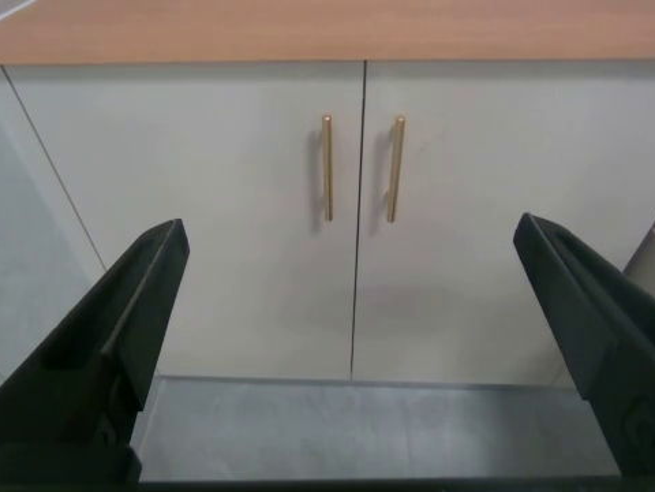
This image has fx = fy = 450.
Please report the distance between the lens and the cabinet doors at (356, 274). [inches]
28.1 in
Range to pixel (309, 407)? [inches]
40.6 in
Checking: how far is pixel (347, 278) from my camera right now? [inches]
28.3 in
